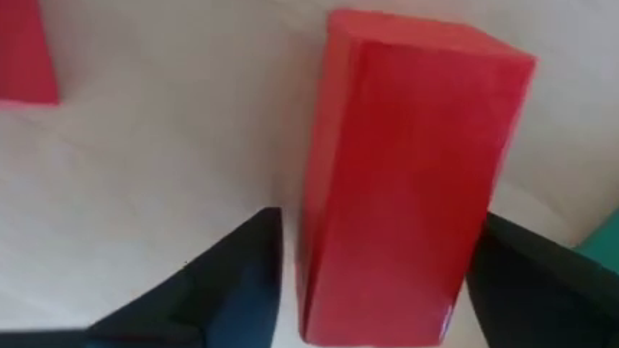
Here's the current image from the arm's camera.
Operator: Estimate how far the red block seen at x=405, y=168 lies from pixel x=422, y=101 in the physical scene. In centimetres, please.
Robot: 1.2 centimetres
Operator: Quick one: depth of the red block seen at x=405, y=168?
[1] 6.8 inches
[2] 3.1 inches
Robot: 2
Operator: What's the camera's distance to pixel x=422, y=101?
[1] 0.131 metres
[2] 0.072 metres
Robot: 2
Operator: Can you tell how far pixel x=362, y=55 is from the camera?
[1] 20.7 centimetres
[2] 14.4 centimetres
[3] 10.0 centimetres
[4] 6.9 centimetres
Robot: 4
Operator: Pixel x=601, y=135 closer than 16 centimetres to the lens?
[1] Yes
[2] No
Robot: 1
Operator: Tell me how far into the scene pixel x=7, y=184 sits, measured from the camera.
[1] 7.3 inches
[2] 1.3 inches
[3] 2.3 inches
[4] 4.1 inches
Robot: 4
